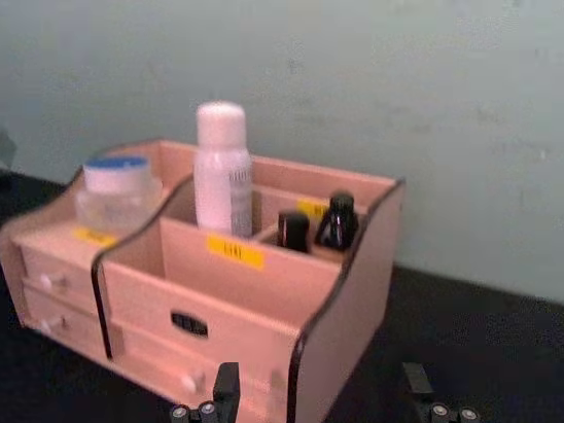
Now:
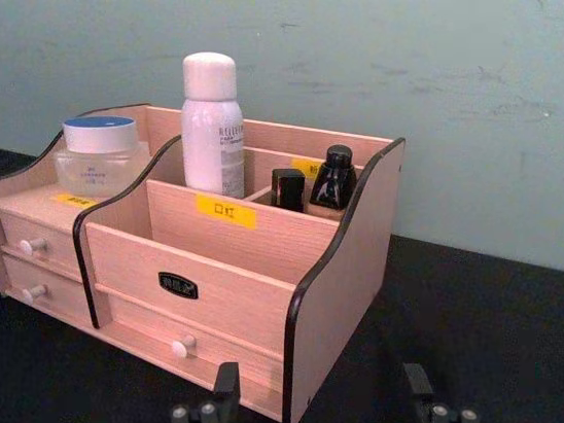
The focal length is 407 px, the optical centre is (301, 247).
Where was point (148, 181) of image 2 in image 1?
[161, 221]
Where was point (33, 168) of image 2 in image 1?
[54, 206]
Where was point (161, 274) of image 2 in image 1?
[172, 312]
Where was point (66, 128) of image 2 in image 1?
[85, 168]
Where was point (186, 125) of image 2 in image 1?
[199, 170]
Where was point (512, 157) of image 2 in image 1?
[510, 193]
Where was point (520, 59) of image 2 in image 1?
[516, 101]
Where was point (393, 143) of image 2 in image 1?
[393, 186]
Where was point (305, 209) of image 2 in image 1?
[309, 250]
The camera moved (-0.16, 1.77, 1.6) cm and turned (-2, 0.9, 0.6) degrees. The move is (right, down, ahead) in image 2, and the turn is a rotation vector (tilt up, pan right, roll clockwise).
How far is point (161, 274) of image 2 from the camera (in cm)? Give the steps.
Same point in image 1: (172, 312)
Lens distortion: small
Corrected for the turn = (172, 312) rotated by (2, -0.9, -0.6) degrees = (166, 299)
Parallax in y = 299 - 274 = 25 px
Pixels from centre = 299 - 247 = 52 px
Depth = (focal length * move down - pixels from centre * move ahead) / parallax = (407 * 1.77 - 52 * 1.6) / 25 = (720.39 - 83.2) / 25 = 637.19 / 25 = 25.5 cm
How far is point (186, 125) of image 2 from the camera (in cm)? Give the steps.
Same point in image 1: (199, 170)
Lens distortion: small
Corrected for the turn = (199, 170) rotated by (2, -0.9, -0.6) degrees = (191, 156)
Parallax in y = 156 - 125 = 31 px
Pixels from centre = 156 - 247 = -91 px
Depth = (focal length * move down - pixels from centre * move ahead) / parallax = (407 * 1.77 - (-91) * 1.6) / 31 = (720.39 - (-145.6)) / 31 = 865.99 / 31 = 27.9 cm
